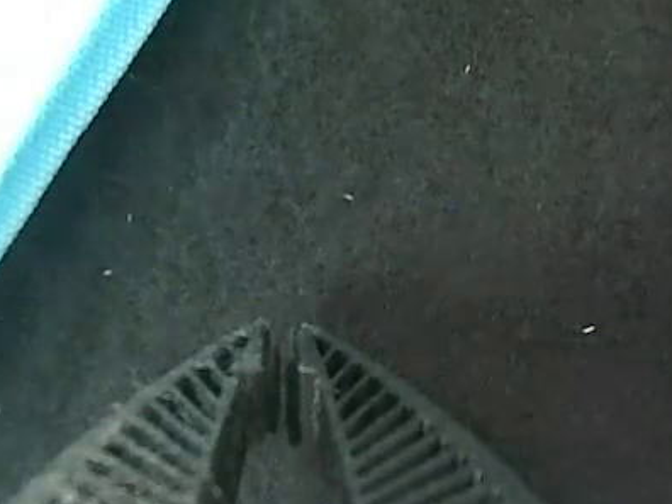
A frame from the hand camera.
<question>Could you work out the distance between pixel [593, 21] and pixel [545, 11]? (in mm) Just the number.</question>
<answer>9</answer>
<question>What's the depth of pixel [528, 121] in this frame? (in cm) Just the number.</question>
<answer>14.4</answer>
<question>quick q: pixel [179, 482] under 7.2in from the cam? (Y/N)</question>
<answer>Y.</answer>
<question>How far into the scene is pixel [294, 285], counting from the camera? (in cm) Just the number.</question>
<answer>14.8</answer>
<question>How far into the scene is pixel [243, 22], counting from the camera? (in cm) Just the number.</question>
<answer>15.0</answer>
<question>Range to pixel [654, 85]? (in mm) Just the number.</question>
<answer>142</answer>
